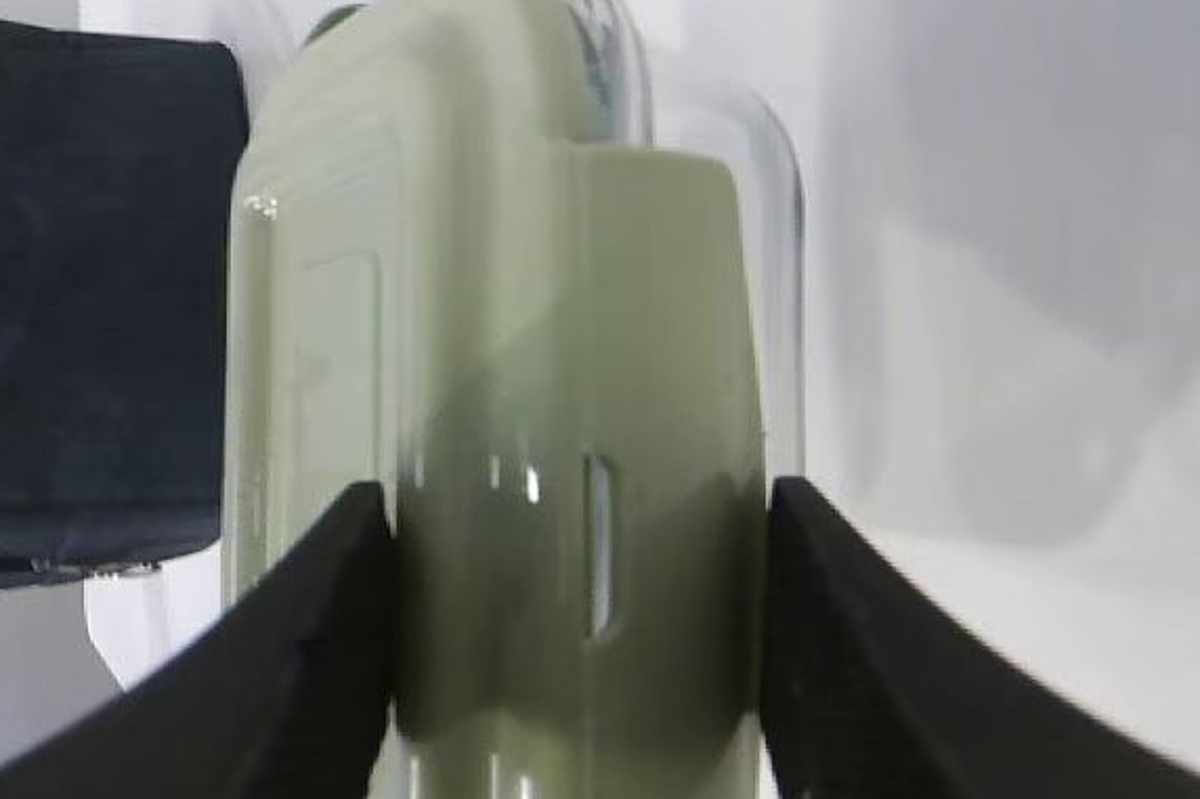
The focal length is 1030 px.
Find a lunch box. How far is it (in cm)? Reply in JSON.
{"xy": [494, 286], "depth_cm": 10.6}
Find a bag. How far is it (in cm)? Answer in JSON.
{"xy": [55, 286], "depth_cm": 40.7}
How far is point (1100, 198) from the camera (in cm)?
15.9
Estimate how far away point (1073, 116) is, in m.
0.162
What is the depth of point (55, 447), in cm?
40.1
